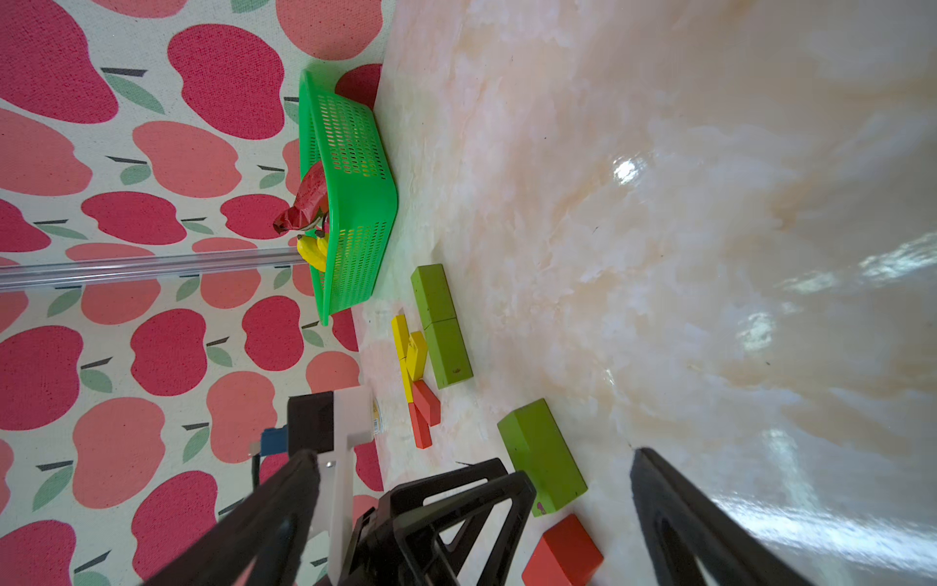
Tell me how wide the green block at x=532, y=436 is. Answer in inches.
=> 1.5
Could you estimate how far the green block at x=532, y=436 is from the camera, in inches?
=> 8.9
